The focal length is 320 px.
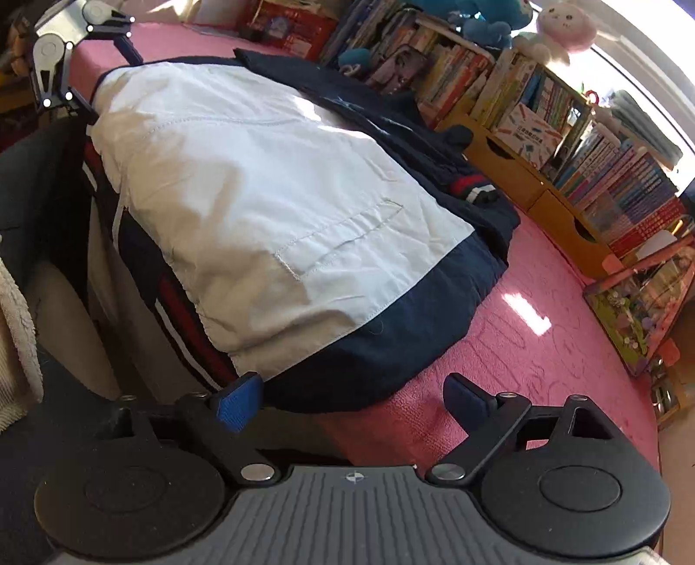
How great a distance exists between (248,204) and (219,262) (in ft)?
0.126

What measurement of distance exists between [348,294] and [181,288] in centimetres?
9.1

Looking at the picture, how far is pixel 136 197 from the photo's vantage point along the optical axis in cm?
15.9

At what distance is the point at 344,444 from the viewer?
0.474 feet

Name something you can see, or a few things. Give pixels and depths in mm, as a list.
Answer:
- bookshelf [608,183]: 492 mm

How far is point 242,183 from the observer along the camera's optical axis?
17.0cm

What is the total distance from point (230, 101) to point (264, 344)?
241mm

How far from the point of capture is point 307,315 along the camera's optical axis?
144 mm

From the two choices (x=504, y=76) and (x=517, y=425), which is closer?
(x=517, y=425)

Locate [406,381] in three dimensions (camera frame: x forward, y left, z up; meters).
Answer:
(0.157, -0.026, -0.041)

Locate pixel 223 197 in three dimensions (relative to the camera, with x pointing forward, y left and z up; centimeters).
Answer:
(16.2, 7.2, 5.5)

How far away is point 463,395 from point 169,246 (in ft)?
0.531

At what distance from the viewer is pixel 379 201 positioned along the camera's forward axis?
24.2 centimetres

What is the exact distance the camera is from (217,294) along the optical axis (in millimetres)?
150

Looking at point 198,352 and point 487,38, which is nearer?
point 198,352

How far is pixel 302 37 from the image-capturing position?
0.639 m

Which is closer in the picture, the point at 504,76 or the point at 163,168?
the point at 163,168

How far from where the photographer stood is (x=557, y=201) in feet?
1.794
